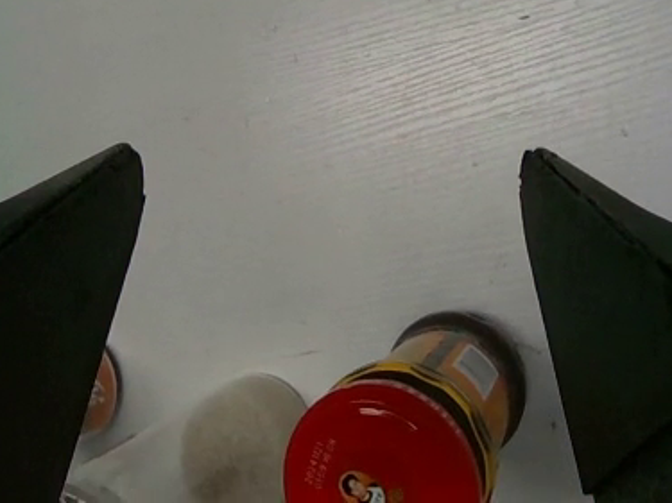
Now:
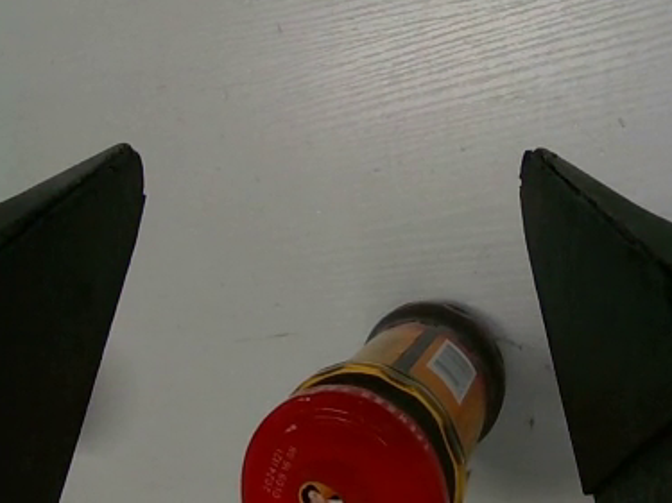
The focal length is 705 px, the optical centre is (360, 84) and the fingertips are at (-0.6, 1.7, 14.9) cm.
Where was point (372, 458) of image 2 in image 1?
[407, 445]
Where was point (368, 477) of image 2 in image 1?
[404, 463]
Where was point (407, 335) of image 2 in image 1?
[431, 340]
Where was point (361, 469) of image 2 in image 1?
[397, 456]
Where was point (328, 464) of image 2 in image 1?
[366, 453]
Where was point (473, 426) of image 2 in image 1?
[499, 423]
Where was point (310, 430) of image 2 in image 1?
[348, 422]
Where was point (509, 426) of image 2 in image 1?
[532, 430]
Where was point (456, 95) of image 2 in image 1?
[466, 114]
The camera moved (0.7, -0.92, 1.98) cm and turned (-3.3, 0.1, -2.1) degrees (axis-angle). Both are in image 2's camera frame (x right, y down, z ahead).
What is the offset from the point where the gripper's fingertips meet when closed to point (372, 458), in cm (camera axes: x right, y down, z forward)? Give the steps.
Same point in image 1: (407, 445)
Lens distortion: small
Without the rotation = (407, 445) rotated by (3.3, -0.1, 2.1) degrees = (392, 397)
Disparity in y = 397 - 458 = -61 px
Pixels from centre = 397 - 84 = 313 px
Depth = (focal length × move down - pixels from centre × move ahead) / disparity = (705 × (-0.92) - 313 × 1.98) / (-61) = (-648.6 - 619.74) / (-61) = -1268.34 / (-61) = 20.8 cm
Right of the camera ≈ 0.3 cm
Down from the camera ≈ 11.2 cm
Offset = (right, down, depth) - fingertips = (0.3, 11.2, 20.8) - (-0.6, 1.7, 14.9) = (0.9, 9.5, 5.9) cm
Between the fingers? no
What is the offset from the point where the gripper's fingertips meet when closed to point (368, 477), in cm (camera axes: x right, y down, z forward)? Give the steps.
Same point in image 1: (404, 463)
Lens distortion: small
Without the rotation = (404, 463) rotated by (3.3, -0.1, 2.1) degrees = (389, 413)
Disparity in y = 413 - 477 = -64 px
Pixels from centre = 413 - 84 = 329 px
Depth = (focal length × move down - pixels from centre × move ahead) / disparity = (705 × (-0.92) - 329 × 1.98) / (-64) = (-648.6 - 651.42) / (-64) = -1300.02 / (-64) = 20.3 cm
Right of the camera ≈ 0.2 cm
Down from the camera ≈ 11.5 cm
Offset = (right, down, depth) - fingertips = (0.2, 11.5, 20.3) - (-0.6, 1.7, 14.9) = (0.8, 9.8, 5.4) cm
Between the fingers? no
